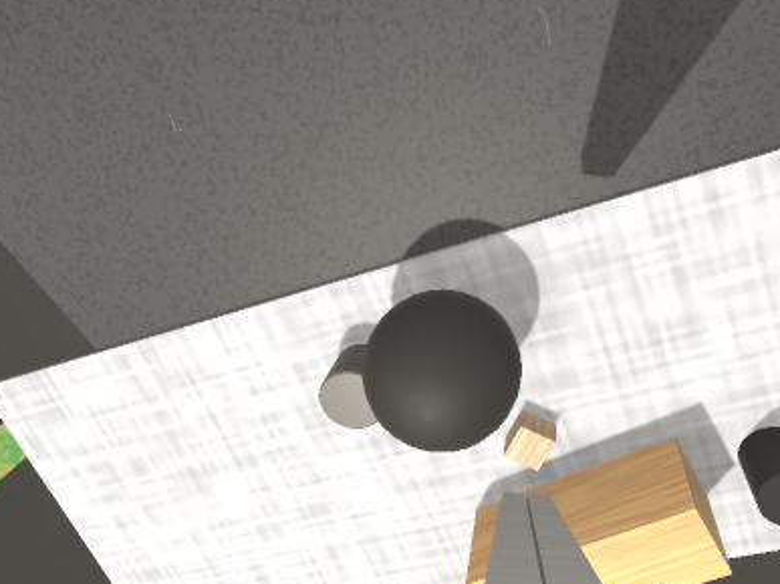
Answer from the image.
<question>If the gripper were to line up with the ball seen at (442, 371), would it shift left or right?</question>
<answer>left</answer>
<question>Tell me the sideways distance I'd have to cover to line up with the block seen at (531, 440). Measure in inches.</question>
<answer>0.5 inches to the right</answer>
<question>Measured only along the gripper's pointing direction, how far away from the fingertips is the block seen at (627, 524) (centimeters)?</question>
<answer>9.6 centimeters</answer>
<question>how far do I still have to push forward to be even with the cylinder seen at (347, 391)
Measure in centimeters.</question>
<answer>11.2 centimeters</answer>
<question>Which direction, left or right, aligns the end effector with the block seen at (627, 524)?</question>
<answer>right</answer>
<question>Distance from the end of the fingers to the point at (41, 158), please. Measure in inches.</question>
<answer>10.7 inches</answer>
